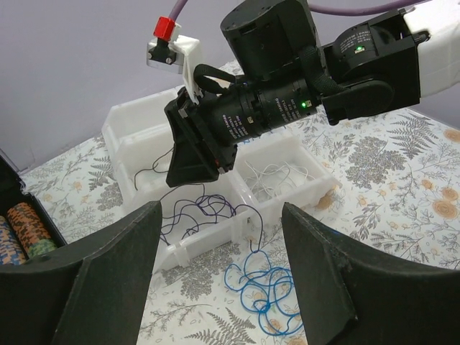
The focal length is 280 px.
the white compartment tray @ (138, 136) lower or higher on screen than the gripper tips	higher
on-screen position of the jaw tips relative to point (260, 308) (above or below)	above
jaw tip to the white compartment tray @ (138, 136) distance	423 millimetres
